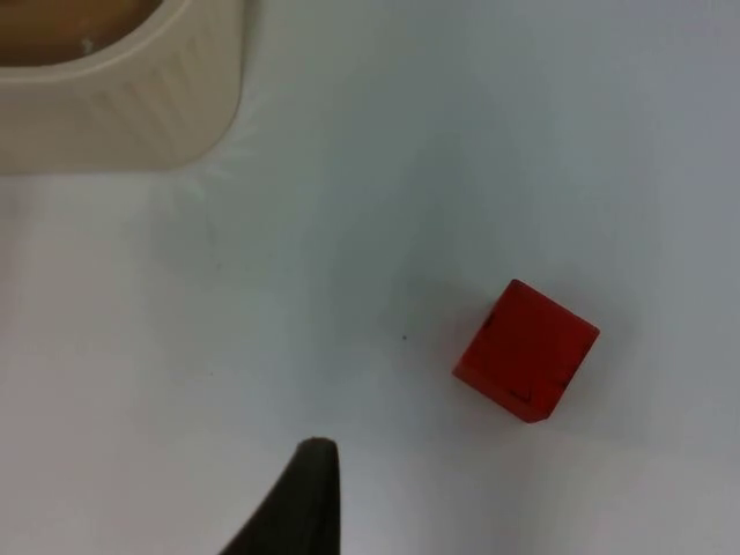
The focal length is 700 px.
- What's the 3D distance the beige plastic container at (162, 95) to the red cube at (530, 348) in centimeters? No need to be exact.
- about 22 cm
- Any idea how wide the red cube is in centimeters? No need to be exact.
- about 5 cm
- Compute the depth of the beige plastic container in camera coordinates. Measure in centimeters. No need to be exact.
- about 34 cm
